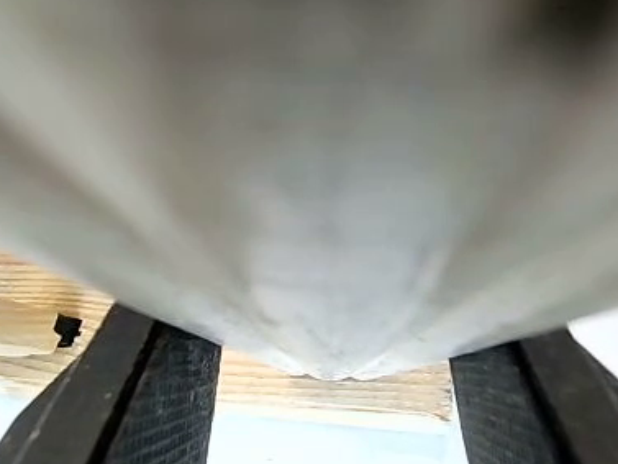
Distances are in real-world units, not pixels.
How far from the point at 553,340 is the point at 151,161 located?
58mm

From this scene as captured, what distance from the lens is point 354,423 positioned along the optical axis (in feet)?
0.655

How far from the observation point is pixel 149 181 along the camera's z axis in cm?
5.7

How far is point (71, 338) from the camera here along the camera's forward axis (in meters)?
0.207

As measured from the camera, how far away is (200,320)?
0.074 meters

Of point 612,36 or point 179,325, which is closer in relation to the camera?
point 612,36

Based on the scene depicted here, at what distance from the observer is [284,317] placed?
2.85 inches

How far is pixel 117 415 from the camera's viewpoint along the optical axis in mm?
60

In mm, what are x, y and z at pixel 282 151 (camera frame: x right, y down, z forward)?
(-3, -8, 52)

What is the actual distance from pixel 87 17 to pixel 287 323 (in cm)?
4.6

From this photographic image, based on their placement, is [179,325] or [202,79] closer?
[202,79]

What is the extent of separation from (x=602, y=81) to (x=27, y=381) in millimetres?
226

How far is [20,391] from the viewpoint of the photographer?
20.8cm

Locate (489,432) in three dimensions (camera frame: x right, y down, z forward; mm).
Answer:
(28, 31, 77)

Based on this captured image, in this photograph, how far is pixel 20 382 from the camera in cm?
20.7

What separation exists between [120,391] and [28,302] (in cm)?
17.6

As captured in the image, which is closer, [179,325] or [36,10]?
[36,10]

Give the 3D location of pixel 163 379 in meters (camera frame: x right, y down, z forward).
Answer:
(-0.020, 0.020, 0.069)

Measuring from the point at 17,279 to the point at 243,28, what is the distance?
0.225 m

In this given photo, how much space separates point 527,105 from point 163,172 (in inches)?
1.52

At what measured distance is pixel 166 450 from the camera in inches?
2.79
